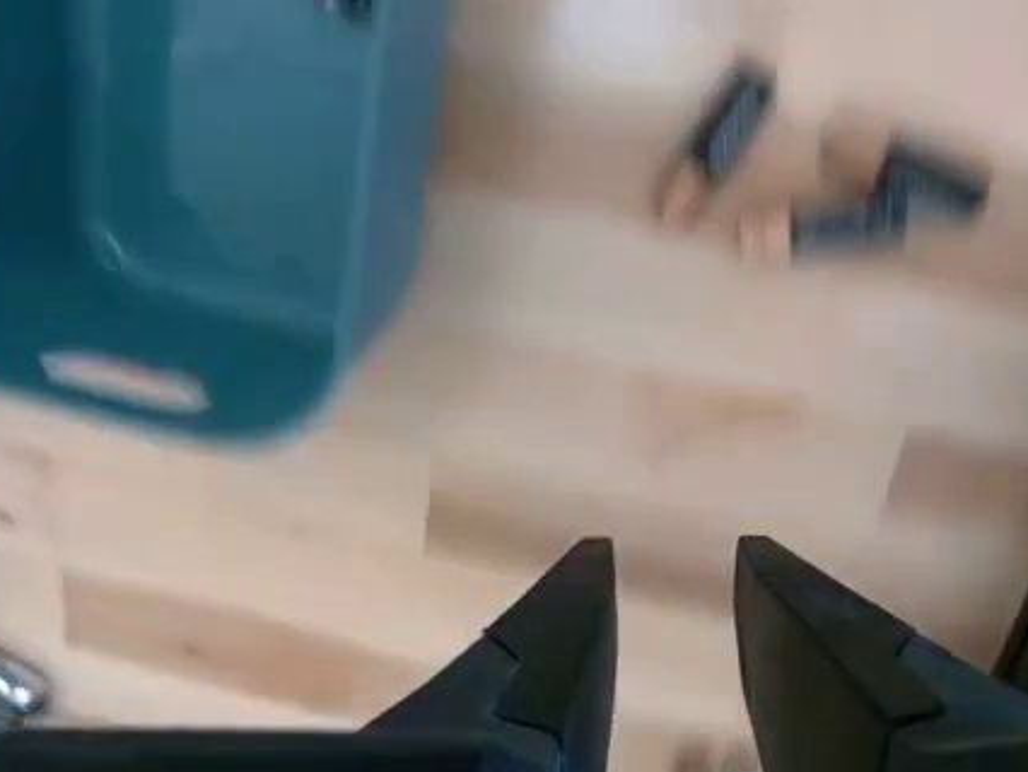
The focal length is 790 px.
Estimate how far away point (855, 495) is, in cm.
26.8
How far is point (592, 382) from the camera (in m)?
0.27
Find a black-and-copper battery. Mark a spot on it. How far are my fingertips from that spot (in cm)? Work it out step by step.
Where the fingertips would meet: at (668, 574), depth ≈ 10.9 cm
Black-and-copper battery: at (725, 131), depth ≈ 22.6 cm
Ahead = object depth - fingertip depth = 22.6 - 10.9 = 11.7 cm
Right of the fingertips ≈ 2.8 cm
Down from the fingertips ≈ -10.8 cm
Total distance = √(ahead² + right² + down²) = √(11.7² + 2.8² + (-10.8)²) = 16.2 cm
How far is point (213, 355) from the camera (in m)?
0.25
